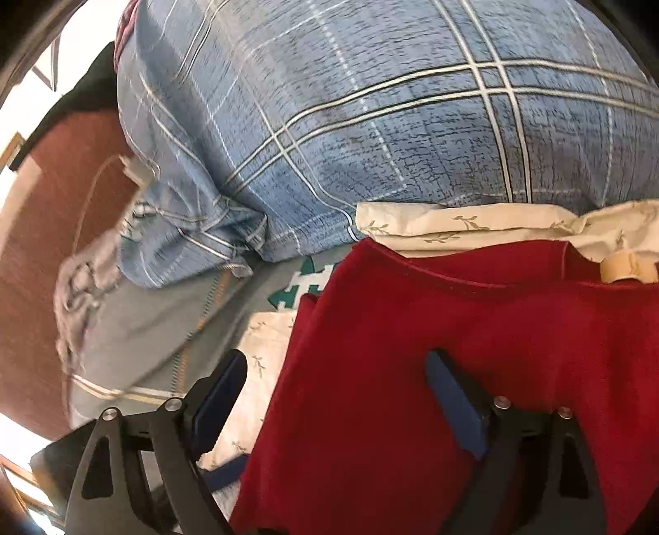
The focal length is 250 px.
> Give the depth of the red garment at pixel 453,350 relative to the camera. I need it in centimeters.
10.5 centimeters
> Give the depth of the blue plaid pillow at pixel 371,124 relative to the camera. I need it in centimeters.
13.1 centimeters
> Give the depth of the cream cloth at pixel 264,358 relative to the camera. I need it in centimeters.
19.5 centimeters
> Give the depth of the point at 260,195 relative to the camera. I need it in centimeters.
23.6 centimeters
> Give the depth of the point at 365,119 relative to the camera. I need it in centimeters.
13.0 centimeters
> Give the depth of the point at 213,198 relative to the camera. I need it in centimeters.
22.5 centimeters
